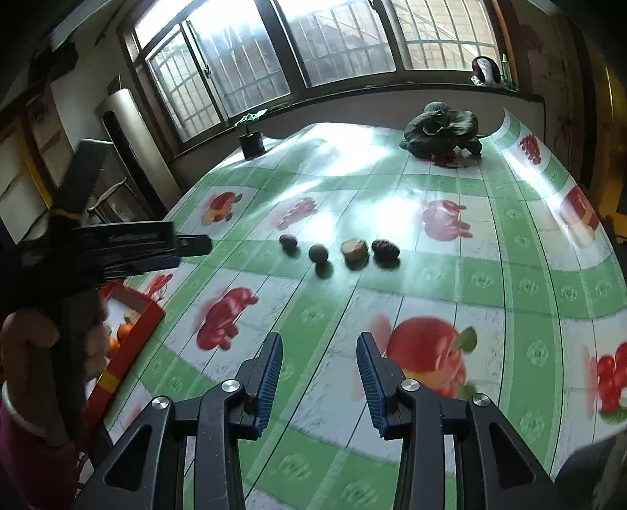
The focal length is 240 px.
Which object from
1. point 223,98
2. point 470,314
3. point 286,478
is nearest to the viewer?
point 286,478

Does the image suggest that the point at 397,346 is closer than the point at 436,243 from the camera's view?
Yes

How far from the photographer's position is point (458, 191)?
0.29 metres

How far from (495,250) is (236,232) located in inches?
14.99

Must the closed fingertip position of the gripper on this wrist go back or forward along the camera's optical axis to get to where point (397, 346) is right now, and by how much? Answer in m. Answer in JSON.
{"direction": "forward", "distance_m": 0.047}

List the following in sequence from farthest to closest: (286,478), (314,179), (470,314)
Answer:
(314,179)
(470,314)
(286,478)

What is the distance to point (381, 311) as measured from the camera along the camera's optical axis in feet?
0.67

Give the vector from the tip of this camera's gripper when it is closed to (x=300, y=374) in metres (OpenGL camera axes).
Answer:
(-0.013, -0.040, -0.056)

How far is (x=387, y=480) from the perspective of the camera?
4.30 inches

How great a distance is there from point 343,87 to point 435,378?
4.862ft

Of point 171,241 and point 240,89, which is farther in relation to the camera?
point 240,89

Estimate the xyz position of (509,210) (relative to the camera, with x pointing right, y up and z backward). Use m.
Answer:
(0.256, 0.090, -0.233)

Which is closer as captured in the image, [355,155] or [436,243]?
[436,243]

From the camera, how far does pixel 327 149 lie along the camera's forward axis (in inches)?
19.12

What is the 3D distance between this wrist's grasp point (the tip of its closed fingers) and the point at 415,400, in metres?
0.07

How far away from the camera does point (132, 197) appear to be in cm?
142.9

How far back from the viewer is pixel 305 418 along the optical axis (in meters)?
0.16

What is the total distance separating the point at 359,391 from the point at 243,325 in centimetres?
13.7

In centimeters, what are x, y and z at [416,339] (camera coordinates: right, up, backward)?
(8.0, -4.7, -17.5)

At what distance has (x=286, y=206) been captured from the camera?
395mm

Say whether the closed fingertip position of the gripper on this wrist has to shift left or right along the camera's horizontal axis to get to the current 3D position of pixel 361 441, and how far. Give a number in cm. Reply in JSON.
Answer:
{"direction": "right", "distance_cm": 3.0}

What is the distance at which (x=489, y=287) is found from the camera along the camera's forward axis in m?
0.18

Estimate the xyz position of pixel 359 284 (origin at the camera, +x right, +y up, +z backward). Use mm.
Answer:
(42, -5, -232)

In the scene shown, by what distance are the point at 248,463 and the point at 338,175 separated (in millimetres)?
449

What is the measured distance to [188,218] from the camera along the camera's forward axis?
0.46m

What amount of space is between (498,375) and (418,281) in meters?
0.11

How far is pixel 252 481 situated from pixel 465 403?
158 mm
